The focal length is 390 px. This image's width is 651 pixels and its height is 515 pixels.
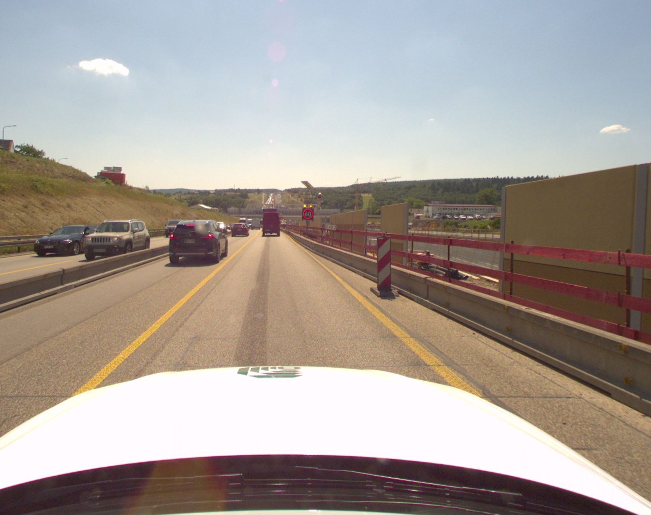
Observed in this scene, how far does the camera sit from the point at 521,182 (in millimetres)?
13603

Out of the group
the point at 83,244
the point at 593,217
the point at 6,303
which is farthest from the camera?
the point at 83,244

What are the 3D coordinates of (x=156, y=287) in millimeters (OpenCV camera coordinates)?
(-4082, 706, 8790)

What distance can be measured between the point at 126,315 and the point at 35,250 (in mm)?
18166

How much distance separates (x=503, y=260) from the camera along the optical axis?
14729 mm

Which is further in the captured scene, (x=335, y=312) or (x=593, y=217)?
(x=593, y=217)

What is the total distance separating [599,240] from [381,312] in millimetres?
7165

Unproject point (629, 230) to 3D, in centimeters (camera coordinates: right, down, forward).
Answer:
(671, -67, 998)

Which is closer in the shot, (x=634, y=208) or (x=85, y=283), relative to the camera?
(x=85, y=283)

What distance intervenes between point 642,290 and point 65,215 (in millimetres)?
39303

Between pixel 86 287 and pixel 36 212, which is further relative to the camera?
pixel 36 212

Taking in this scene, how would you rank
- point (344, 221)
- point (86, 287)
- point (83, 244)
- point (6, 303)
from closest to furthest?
point (6, 303) → point (86, 287) → point (83, 244) → point (344, 221)

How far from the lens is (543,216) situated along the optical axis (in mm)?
12665

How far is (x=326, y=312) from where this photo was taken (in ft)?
22.0

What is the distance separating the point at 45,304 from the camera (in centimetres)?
668

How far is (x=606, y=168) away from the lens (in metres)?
10.4

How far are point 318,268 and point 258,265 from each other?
234 centimetres

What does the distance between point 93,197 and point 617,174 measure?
171 feet

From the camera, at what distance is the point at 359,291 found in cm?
873

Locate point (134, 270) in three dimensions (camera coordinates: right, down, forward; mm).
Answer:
(-6217, 446, 11720)

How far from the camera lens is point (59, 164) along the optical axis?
202ft

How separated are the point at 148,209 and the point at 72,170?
1714 cm

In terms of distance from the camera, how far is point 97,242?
14888mm
